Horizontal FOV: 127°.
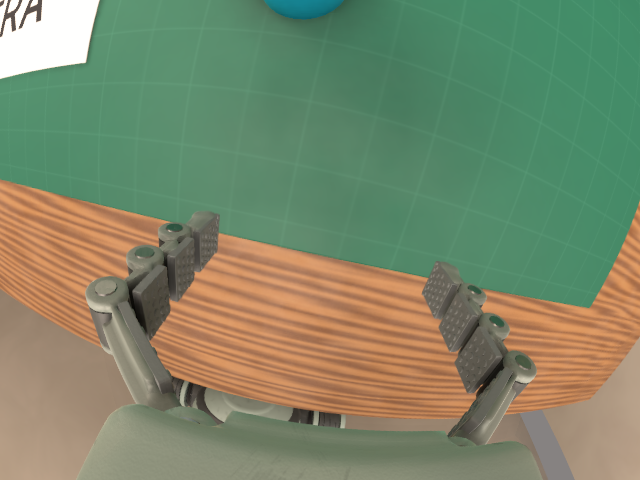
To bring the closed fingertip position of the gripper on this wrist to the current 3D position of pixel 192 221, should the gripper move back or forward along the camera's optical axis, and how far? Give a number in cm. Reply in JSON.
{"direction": "back", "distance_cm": 2.3}

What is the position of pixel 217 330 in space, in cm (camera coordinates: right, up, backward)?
(-11.4, -10.1, -29.7)

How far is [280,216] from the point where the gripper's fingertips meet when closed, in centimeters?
9.7

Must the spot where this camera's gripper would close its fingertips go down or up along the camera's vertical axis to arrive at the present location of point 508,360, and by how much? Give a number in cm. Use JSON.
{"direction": "down", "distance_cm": 3.5}

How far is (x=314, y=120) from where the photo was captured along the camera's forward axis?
203 mm

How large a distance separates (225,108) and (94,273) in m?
0.259

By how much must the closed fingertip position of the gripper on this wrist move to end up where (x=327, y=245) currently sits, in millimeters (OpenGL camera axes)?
(3, 4, -95)

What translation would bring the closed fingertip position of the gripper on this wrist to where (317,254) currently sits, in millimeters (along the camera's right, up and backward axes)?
(-6, -4, -99)

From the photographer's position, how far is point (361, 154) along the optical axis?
0.695ft

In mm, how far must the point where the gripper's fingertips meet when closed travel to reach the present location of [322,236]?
92

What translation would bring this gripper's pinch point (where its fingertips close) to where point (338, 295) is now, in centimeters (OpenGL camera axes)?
(1.4, -4.4, -12.0)

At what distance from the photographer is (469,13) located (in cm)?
15.7

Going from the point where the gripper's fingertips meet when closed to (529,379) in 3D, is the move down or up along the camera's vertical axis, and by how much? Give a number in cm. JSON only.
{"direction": "down", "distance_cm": 4.1}

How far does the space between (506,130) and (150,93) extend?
0.301 m

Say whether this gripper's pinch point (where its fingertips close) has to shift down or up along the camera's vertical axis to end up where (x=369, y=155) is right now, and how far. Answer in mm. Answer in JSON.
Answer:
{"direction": "up", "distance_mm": 73}

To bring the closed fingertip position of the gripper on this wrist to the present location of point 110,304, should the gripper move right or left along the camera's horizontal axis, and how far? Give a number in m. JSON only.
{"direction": "left", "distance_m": 0.065}

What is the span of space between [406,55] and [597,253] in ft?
1.051

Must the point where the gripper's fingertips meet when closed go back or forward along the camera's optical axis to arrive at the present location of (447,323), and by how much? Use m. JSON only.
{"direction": "back", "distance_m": 0.028}

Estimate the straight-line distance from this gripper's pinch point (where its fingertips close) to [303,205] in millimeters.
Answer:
90

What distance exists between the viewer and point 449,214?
228 millimetres
